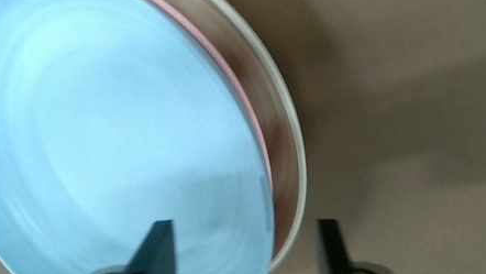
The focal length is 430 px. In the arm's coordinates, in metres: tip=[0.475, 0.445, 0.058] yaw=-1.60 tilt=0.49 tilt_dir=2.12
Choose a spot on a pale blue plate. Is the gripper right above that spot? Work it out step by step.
Pale blue plate: pixel (88, 124)
Spot straight below the gripper: (263, 214)
Gap right in the image ≈ -0.100 m
Gap up in the image ≈ 0.020 m
Image right, in the arm's axes = (cos(yaw), sin(yaw)) = (cos(-1.60), sin(-1.60)) = (-0.029, -1.000)
Image up, in the arm's axes = (-sin(yaw), cos(yaw)) = (1.000, -0.029)
Move = gap right × image right + gap up × image up = -0.100 × (-0.029, -1.000) + 0.020 × (1.000, -0.029) = (0.023, 0.099) m
Goal = tip + move = (0.475, 0.445) + (0.023, 0.099) = (0.498, 0.544) m
Length of the move = √(0.023² + 0.099²) = 0.102 m
Lined up (within 0.02 m)? 0.102 ≥ 0.02, so no
